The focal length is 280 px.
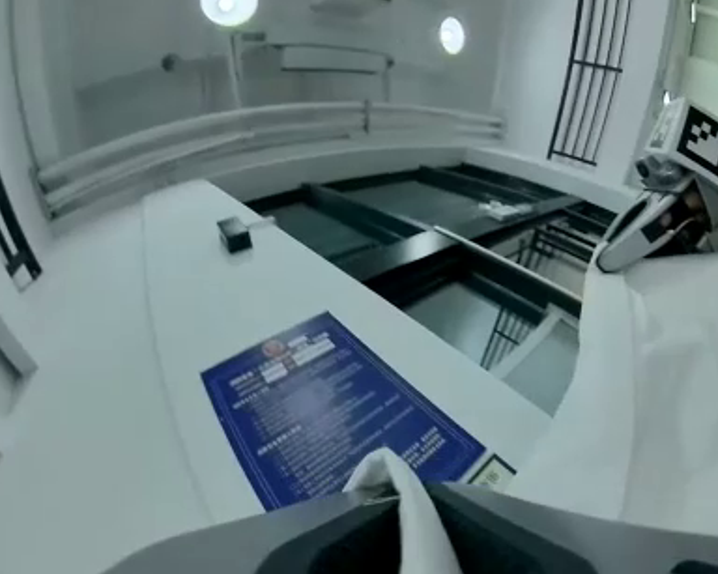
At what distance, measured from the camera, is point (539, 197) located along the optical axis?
3.370 metres

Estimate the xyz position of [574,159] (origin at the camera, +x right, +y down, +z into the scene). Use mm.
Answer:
(3592, -2426, 3998)

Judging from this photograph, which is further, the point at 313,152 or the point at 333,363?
the point at 313,152

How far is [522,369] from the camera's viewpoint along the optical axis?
3.051 feet

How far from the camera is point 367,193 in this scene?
333.3cm

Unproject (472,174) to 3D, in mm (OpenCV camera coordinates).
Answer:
(1705, -1833, 4212)

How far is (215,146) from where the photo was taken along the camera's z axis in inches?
101.29

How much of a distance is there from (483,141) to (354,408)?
19.568 ft

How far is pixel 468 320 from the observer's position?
127.4 centimetres

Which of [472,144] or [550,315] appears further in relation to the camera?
[472,144]

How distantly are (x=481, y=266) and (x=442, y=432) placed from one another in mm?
1330

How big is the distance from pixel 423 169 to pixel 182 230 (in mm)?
3434

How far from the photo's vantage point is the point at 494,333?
3.864 ft

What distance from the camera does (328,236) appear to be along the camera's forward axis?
2314 mm

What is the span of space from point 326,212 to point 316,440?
2578 mm

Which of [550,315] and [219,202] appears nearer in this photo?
[550,315]

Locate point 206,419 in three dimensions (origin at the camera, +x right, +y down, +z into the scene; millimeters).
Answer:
(-273, 216, 442)

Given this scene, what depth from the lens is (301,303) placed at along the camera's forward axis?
27.77 inches

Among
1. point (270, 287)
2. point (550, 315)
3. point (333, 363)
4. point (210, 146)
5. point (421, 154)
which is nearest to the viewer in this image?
point (333, 363)

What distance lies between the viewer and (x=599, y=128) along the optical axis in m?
3.457

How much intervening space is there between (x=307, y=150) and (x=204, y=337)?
9.741ft

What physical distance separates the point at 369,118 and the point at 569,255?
2941 millimetres

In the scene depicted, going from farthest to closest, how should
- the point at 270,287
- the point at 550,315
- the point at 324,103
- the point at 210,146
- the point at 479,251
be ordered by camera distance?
1. the point at 324,103
2. the point at 210,146
3. the point at 479,251
4. the point at 550,315
5. the point at 270,287
